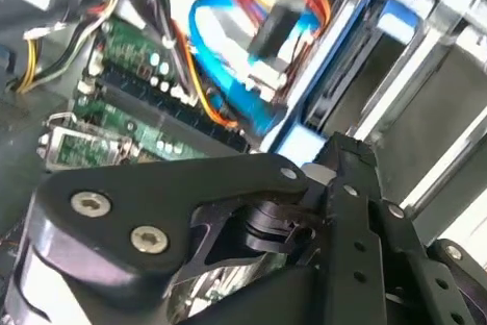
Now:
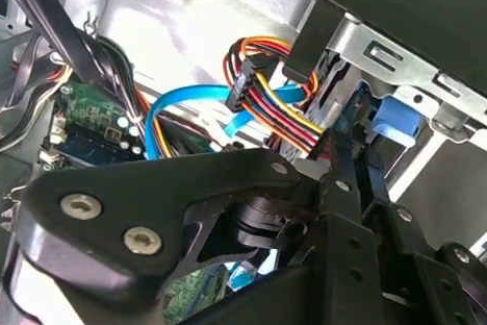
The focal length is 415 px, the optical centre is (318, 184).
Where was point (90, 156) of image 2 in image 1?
[123, 87]
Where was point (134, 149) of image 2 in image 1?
[163, 86]
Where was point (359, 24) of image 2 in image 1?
out of view
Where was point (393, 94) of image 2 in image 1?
out of view
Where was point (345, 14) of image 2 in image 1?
out of view
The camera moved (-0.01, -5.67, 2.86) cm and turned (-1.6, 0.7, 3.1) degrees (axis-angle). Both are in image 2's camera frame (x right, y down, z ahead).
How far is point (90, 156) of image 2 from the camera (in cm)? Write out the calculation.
Match in image 1: (123, 87)
Lens distortion: small
With the camera's turn undone = (123, 87) rotated by (1.6, -0.7, -3.1) degrees = (110, 85)
Parallax in y = 85 − 156 = -71 px
Pixels from centre = 85 − 184 = -99 px
Depth = (focal length × move down − pixels from centre × move ahead) ÷ parallax = (415 × (-5.67) − (-99) × 2.86) ÷ (-71) = (-2353.05 − (-283.14)) ÷ (-71) = -2069.91 ÷ (-71) = 29.2 cm
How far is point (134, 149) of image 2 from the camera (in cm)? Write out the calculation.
Match in image 1: (163, 86)
Lens distortion: small
With the camera's turn undone = (163, 86) rotated by (1.6, -0.7, -3.1) degrees = (151, 82)
Parallax in y = 82 − 149 = -67 px
Pixels from centre = 82 − 184 = -102 px
Depth = (focal length × move down − pixels from centre × move ahead) ÷ parallax = (415 × (-5.67) − (-102) × 2.86) ÷ (-67) = (-2353.05 − (-291.72)) ÷ (-67) = -2061.33 ÷ (-67) = 30.8 cm
